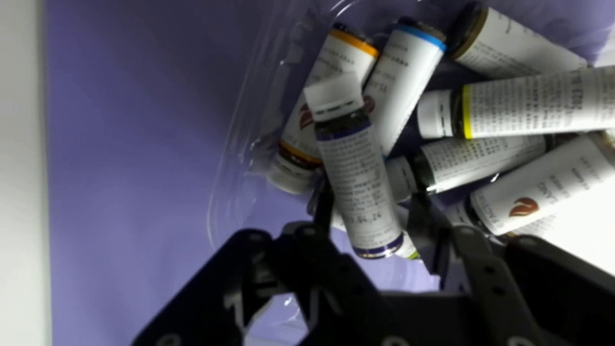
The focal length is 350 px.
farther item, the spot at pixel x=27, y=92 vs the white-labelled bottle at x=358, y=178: The spot at pixel x=27, y=92.
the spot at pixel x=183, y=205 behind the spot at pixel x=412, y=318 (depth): 10.8 cm.
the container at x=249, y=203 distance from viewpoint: 19.4 cm.
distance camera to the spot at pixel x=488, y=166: 16.1 cm.
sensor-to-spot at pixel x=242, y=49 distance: 16.8 cm.
